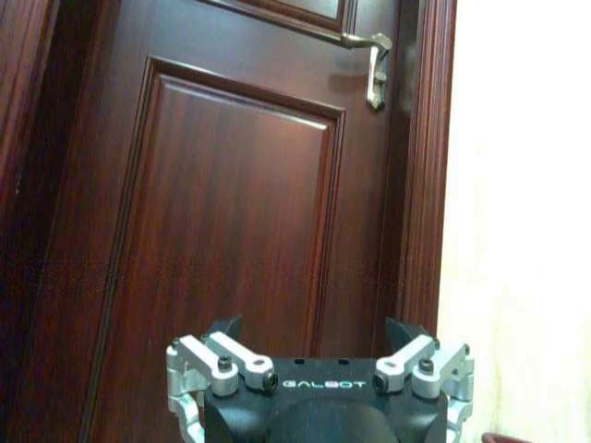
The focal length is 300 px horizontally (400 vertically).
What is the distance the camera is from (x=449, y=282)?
0.594 m

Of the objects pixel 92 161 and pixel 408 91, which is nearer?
pixel 92 161

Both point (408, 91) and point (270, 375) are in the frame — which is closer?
point (270, 375)

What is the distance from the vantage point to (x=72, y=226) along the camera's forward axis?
587 mm

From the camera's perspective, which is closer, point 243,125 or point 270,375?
point 270,375

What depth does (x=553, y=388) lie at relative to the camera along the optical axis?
60.3 cm

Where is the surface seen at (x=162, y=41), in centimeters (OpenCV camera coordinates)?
(-30.0, -30.2, 65.5)

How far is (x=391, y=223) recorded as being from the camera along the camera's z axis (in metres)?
0.657

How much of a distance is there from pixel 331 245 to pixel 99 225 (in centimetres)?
47.9

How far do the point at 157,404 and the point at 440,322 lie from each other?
1.870ft

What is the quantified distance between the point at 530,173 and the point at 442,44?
28.5cm

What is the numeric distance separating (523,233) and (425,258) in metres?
0.244

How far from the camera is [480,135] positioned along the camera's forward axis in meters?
0.638

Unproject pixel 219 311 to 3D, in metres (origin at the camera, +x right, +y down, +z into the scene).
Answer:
(-0.167, 0.137, 0.623)

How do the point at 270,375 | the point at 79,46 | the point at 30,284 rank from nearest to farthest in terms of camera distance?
1. the point at 270,375
2. the point at 30,284
3. the point at 79,46

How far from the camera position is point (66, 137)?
588mm

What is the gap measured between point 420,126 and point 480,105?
6.15 inches

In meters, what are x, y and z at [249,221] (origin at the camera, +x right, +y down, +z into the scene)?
(-0.108, -0.005, 0.651)

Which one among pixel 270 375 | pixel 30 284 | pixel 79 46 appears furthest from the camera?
pixel 79 46

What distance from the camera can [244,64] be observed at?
677 millimetres

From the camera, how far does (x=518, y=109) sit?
0.660 meters

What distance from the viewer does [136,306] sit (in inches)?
23.52

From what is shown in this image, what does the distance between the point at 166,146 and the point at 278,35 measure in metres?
0.317
